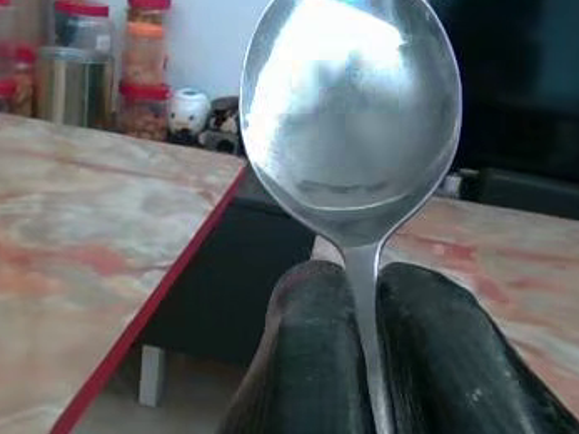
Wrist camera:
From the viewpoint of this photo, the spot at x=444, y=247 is 653 millimetres away.
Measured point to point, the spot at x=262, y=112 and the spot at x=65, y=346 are 307 millimetres apart.
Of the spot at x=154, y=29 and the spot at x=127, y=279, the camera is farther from the spot at x=154, y=29.
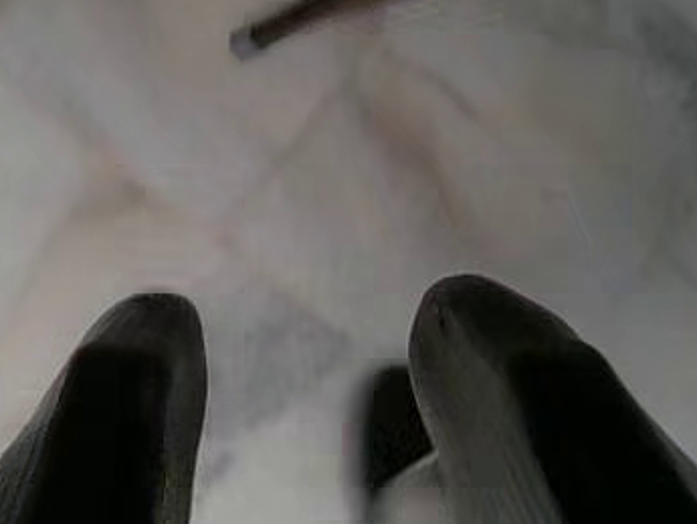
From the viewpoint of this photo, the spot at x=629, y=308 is 673 millimetres away.
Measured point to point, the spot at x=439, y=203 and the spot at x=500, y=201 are 48 millimetres apart.
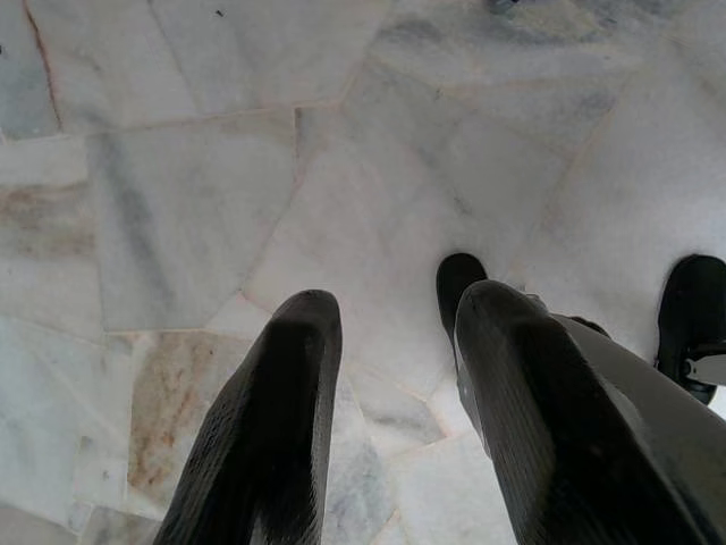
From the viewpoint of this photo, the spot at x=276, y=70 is 671 millimetres away.
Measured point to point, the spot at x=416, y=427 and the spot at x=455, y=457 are 70 millimetres apart.
